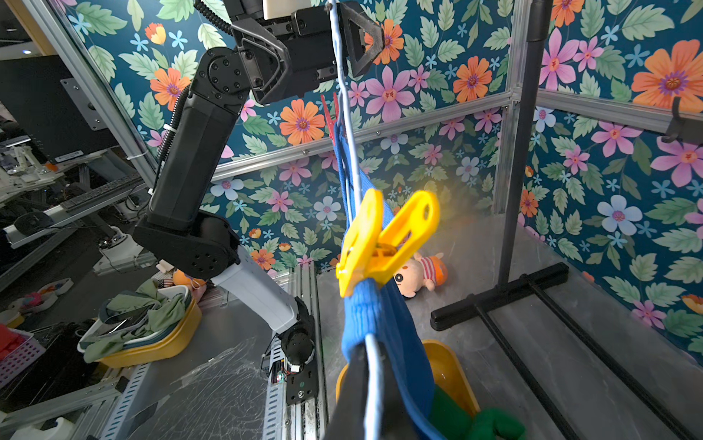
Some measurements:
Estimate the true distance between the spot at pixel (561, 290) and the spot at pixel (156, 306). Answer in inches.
43.0 inches.
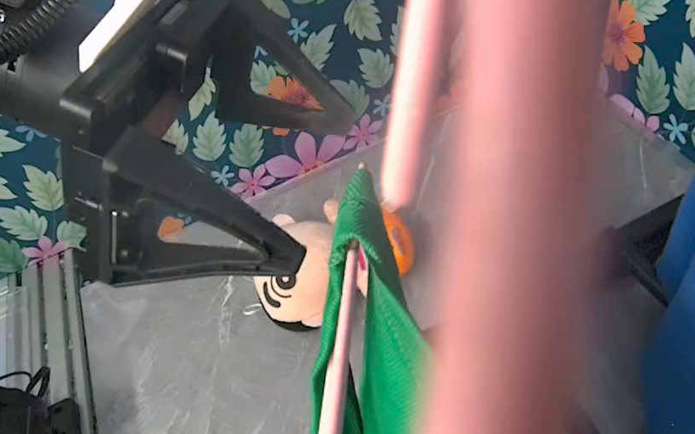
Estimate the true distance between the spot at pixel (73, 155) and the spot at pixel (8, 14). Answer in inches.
2.5 inches.
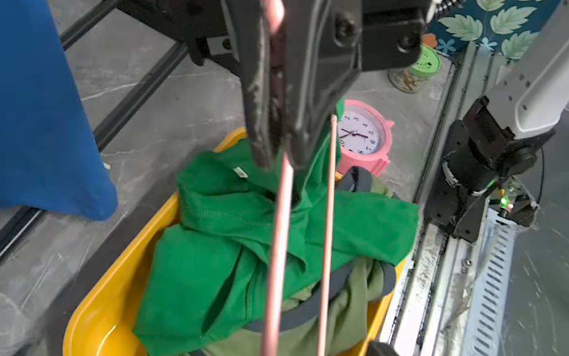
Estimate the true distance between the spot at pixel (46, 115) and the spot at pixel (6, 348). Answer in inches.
9.6 inches.
